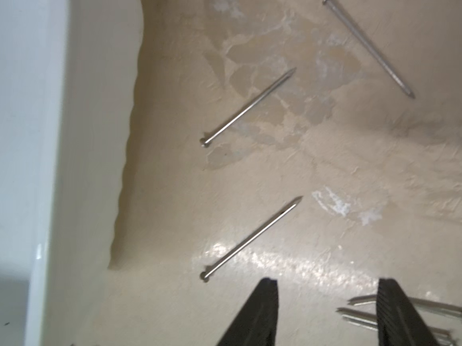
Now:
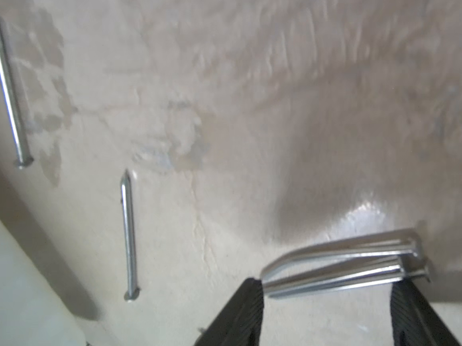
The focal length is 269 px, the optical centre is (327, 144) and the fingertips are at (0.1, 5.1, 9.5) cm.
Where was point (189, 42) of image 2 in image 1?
[412, 172]
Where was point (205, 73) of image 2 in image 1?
[409, 187]
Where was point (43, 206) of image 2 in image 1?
[173, 172]
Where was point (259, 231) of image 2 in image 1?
[373, 274]
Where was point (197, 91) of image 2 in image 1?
[397, 191]
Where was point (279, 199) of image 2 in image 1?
[400, 263]
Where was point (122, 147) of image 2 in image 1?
[312, 184]
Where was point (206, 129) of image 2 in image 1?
[386, 209]
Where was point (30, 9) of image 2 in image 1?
[323, 92]
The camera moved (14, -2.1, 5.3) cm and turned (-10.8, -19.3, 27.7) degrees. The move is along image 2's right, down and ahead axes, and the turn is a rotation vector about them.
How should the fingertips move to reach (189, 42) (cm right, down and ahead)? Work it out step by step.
In image 1: (412, 172)
Lens distortion: small
Corrected for the turn = (412, 172) rotated by (10.8, 19.3, -27.7) degrees = (518, 47)
Shift in x = 518 - 189 = 329 px
Pixels from centre = 518 - 327 = 191 px
Depth = (focal length * move right - pixels from centre * move ahead) / shift = (269 * 14 - 191 * 5.3) / 329 = (3766 - 1012.3) / 329 = 2753.7 / 329 = 8.4 cm
Right of the camera ~ -4.3 cm
Down from the camera ~ -3.0 cm
Offset = (right, down, depth) - fingertips = (-4.3, -3.0, 8.4) - (0.1, 5.1, 9.5) = (-4.4, -8.1, -1.1) cm
Between the fingers? no
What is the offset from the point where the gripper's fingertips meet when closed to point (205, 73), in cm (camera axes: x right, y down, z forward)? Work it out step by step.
In image 1: (409, 187)
Lens distortion: small
Corrected for the turn = (409, 187) rotated by (10.8, 19.3, -27.7) degrees = (521, 65)
Shift in x = 521 - 205 = 316 px
Pixels from centre = 521 - 327 = 194 px
Depth = (focal length * move right - pixels from centre * move ahead) / shift = (269 * 14 - 194 * 5.3) / 316 = (3766 - 1028.2) / 316 = 2737.8 / 316 = 8.7 cm
Right of the camera = (x - centre x) * depth / focal length = (205 - 327) * 8.7 / 269 = -3.9 cm
Down from the camera = (y - centre y) * depth / focal length = (73 - 144) * 8.7 / 269 = -2.3 cm
Offset = (right, down, depth) - fingertips = (-3.9, -2.3, 8.7) - (0.1, 5.1, 9.5) = (-4.0, -7.4, -0.8) cm
Between the fingers? no
